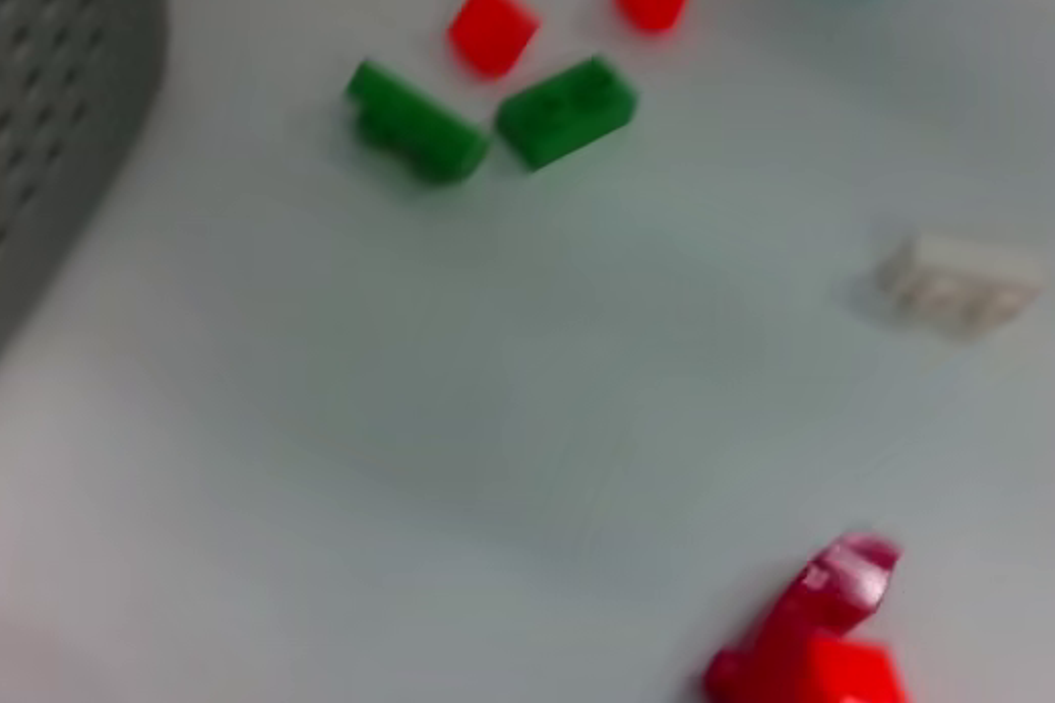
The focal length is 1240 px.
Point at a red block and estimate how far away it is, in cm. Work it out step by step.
Position in the image: (494, 27)
Edges: (459, 11), (521, 49)
Apparent size = √((521 - 459)² + (49 - 11)²) = 73 px
True size ≈ 1.8 cm
Depth = focal length × true size / apparent size = 1240 × 1.8 / 73 = 30.6 cm
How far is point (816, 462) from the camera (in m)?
0.266
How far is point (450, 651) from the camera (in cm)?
23.5
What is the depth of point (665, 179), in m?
0.296
